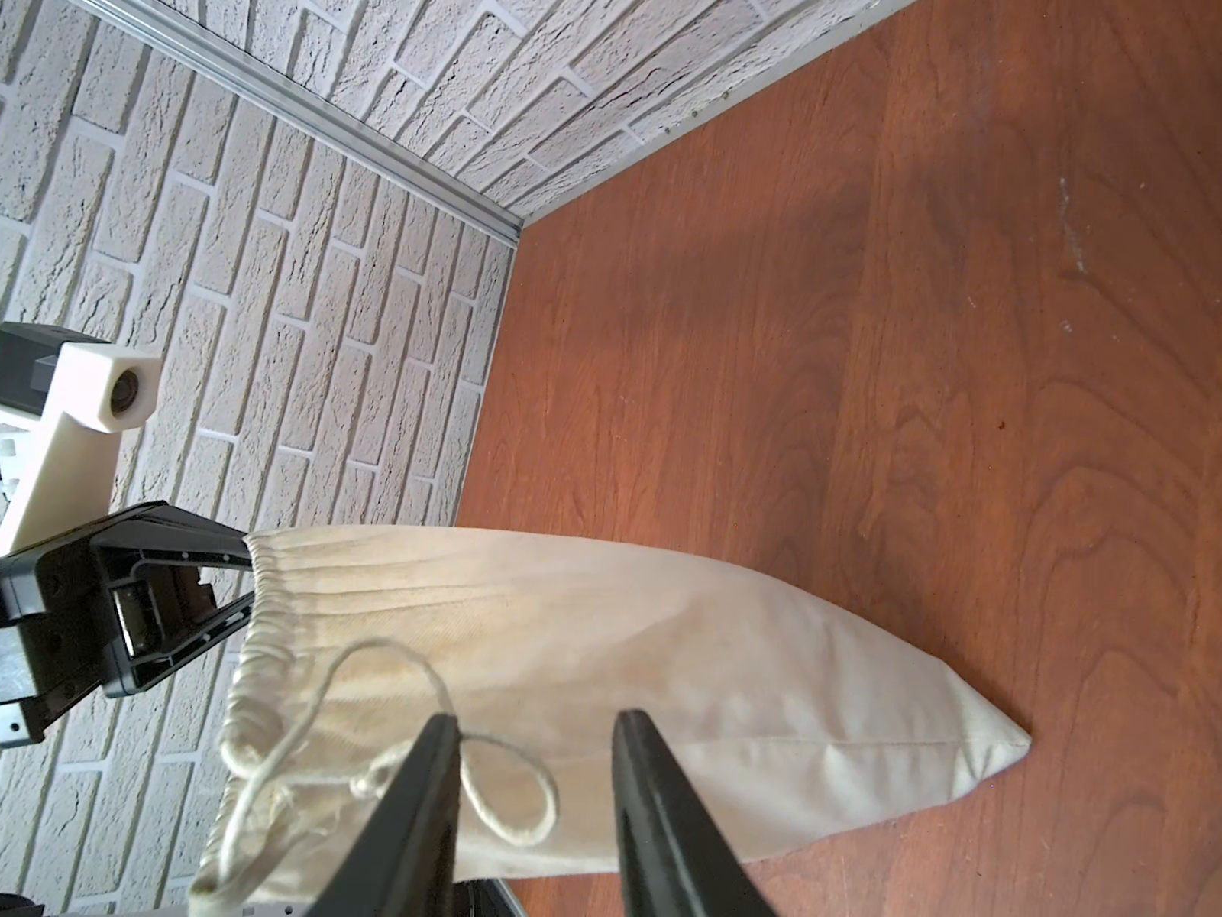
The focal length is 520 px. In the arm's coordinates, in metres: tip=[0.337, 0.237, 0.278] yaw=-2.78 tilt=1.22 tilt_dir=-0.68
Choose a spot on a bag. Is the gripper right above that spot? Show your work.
Bag: pixel (823, 730)
Where the gripper would land: (1008, 746)
Gap right in the image ≈ -0.027 m
Gap up in the image ≈ 0.005 m
Image right, in the arm's axes = (cos(yaw), sin(yaw)) = (cos(-2.78), sin(-2.78)) = (-0.935, -0.354)
Image up, in the arm's axes = (-sin(yaw), cos(yaw)) = (0.354, -0.935)
Move = gap right × image right + gap up × image up = -0.027 × (-0.935, -0.354) + 0.005 × (0.354, -0.935) = (0.027, 0.005) m
Target = tip + move = (0.337, 0.237) + (0.027, 0.005) = (0.364, 0.242) m
Length of the move = √(0.027² + 0.005²) = 0.027 m
Lined up (within 0.02 m)? 0.027 ≥ 0.02, so no
